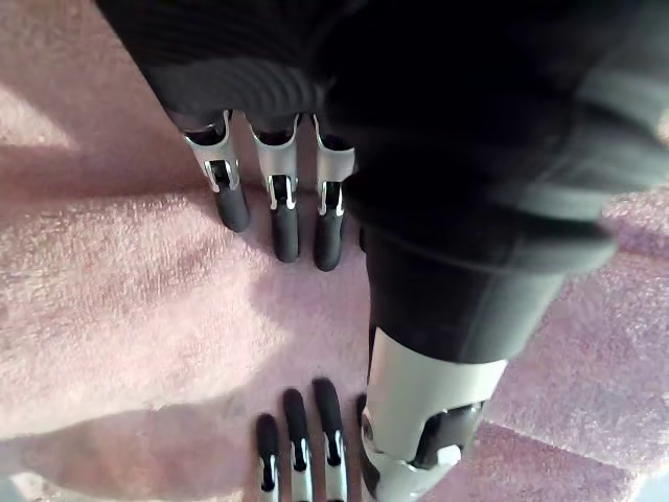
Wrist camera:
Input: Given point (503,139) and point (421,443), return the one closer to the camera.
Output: point (503,139)
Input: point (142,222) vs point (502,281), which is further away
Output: point (142,222)
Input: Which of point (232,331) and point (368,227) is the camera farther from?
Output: point (232,331)
